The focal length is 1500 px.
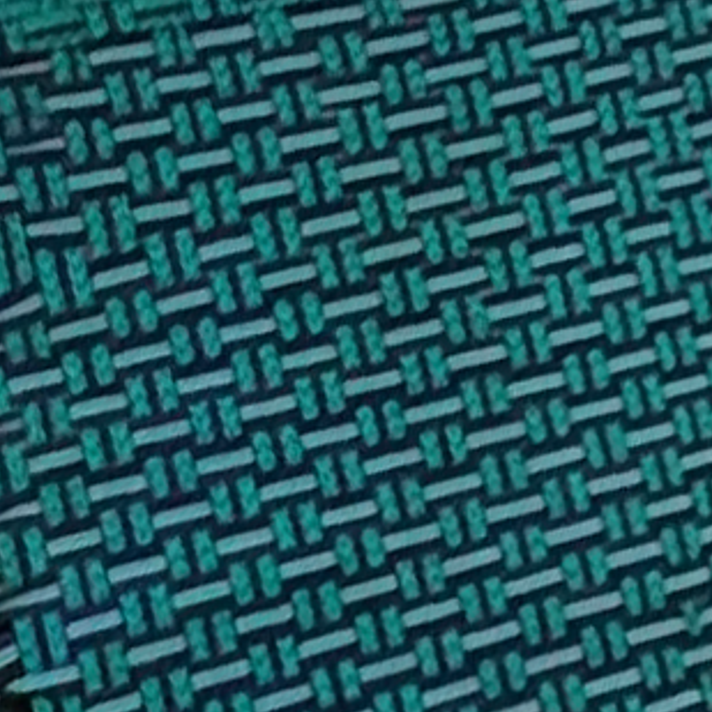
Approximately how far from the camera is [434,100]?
778 mm

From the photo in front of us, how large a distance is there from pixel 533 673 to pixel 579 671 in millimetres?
27

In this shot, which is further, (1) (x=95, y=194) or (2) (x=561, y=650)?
(2) (x=561, y=650)

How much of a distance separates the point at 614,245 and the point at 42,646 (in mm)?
358

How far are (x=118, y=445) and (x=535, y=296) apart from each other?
0.758ft

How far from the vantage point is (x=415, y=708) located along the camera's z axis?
77.5cm

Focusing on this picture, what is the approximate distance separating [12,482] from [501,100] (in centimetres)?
31.7

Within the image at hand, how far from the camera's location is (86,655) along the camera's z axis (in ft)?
2.392

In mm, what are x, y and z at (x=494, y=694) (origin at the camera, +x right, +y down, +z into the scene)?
(71, 172, 788)

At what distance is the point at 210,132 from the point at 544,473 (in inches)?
9.80

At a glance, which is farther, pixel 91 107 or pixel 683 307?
pixel 683 307

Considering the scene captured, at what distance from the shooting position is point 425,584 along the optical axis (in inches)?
30.61

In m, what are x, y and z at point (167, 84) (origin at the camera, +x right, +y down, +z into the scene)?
(-0.094, -0.135, 0.738)

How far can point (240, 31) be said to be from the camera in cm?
75.1

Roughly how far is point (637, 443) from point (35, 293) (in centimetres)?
32.8

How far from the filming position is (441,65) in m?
0.779

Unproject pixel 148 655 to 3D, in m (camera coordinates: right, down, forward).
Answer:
(-0.100, 0.143, 0.738)

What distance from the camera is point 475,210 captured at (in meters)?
0.784

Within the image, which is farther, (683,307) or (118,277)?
(683,307)

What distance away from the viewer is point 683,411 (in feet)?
2.702

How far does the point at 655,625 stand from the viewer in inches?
32.11
